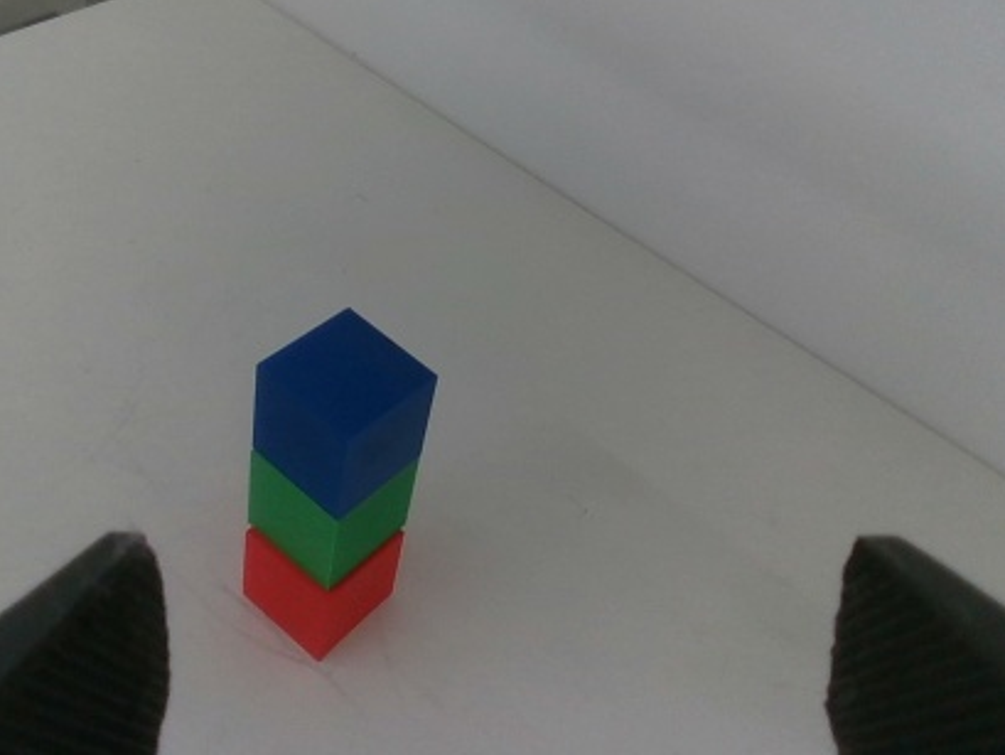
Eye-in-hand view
Can the hand, opened 3 cm, get around the blue cube at [345, 389]?
=> No.
depth from camera for the green cube at [325, 542]
[centimetres]
=> 44.3 cm.
